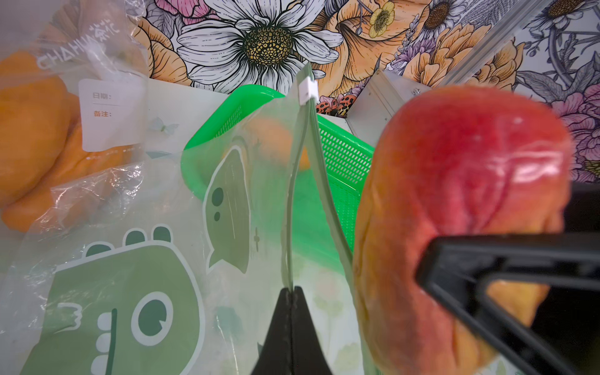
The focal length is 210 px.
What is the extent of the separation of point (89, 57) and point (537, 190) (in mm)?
302

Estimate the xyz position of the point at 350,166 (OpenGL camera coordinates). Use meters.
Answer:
(0.125, 0.032, -0.468)

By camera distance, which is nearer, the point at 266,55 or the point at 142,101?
the point at 142,101

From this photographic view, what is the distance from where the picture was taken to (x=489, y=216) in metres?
0.073

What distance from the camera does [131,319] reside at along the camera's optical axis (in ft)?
0.752

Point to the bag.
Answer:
(234, 201)

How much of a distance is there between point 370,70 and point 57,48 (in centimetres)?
59.1

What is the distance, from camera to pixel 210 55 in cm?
43.3

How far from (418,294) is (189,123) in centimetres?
44.6

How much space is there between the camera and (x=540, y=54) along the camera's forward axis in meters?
0.502

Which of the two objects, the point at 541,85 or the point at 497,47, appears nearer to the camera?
the point at 541,85

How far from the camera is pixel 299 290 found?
0.089 m

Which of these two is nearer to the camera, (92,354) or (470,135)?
(470,135)

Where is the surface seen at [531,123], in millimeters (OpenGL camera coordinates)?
(79, 18, -70)

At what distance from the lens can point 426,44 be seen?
546 mm

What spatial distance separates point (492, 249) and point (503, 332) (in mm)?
26

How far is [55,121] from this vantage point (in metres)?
0.204

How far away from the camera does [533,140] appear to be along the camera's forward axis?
6.8cm
